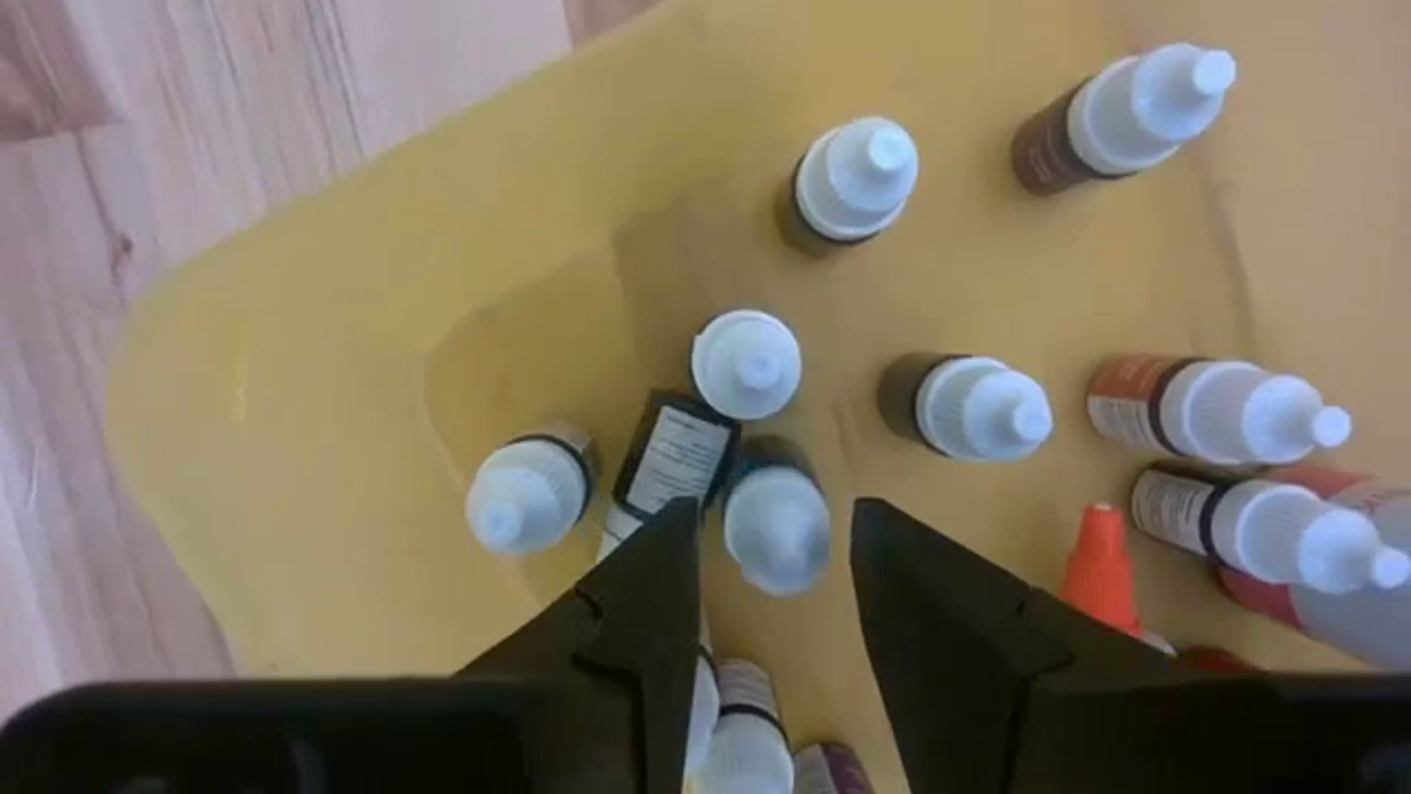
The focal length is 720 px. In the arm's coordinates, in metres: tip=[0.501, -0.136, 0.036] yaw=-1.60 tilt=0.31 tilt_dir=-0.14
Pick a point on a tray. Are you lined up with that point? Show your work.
Tray: at (289, 442)
Where the gripper would land: (774, 518)
Error right in the image ≈ -0.095 m
Error up in the image ≈ 0.007 m
Image right, in the arm's axes = (cos(yaw), sin(yaw)) = (cos(-1.60), sin(-1.60)) = (-0.029, -1.000)
Image up, in the arm's axes = (-sin(yaw), cos(yaw)) = (1.000, -0.029)
Move = error right × image right + error up × image up = -0.095 × (-0.029, -1.000) + 0.007 × (1.000, -0.029) = (0.010, 0.095) m
New position = tip + move = (0.501, -0.136) + (0.010, 0.095) = (0.511, -0.041) m
Length of the move = √(0.010² + 0.095²) = 0.096 m
Lined up (within 0.02 m)? 0.096 ≥ 0.02, so no
